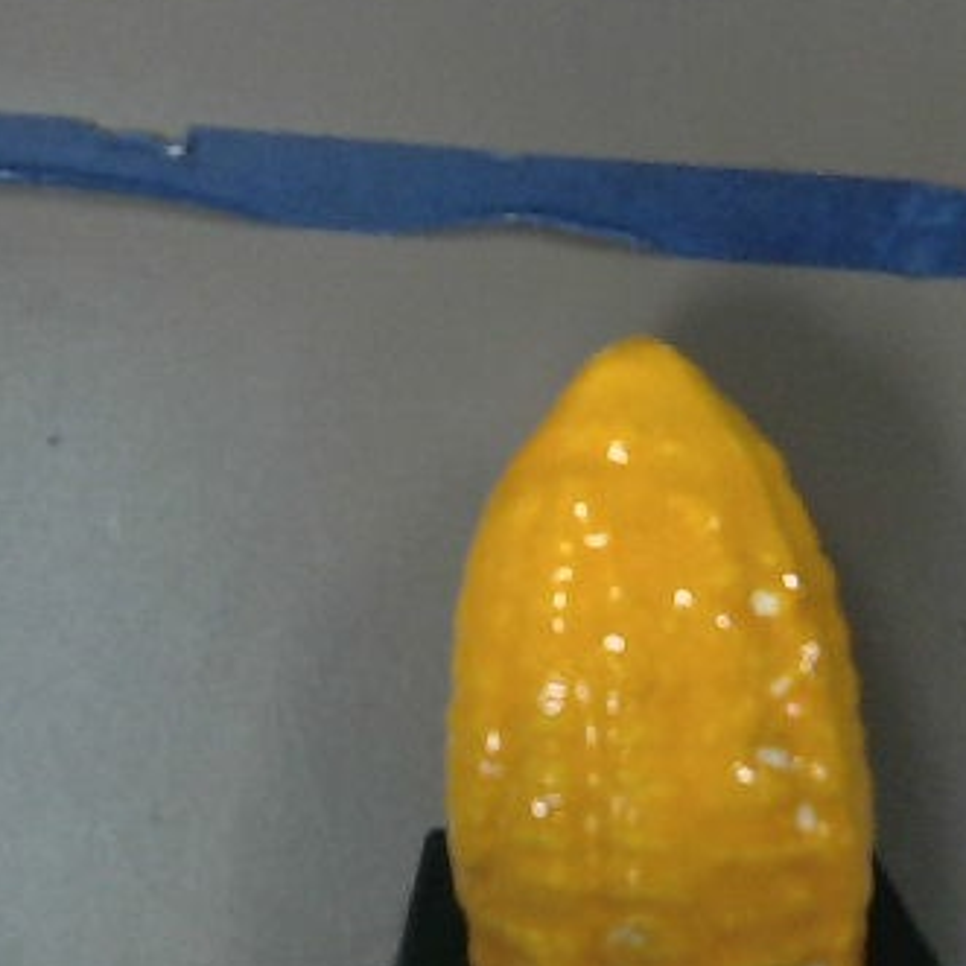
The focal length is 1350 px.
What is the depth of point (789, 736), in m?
0.116
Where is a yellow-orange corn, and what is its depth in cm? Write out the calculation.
Pixel: (658, 766)
Opposite edges: (450, 731), (859, 731)
Size in pixels = 859 − 450 = 409 px
Actual size ≈ 3.7 cm
Depth = focal length × actual size ÷ size in pixels = 1350 × 3.7 ÷ 409 = 12.2 cm
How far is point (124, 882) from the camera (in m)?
0.153
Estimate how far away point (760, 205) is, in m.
0.144
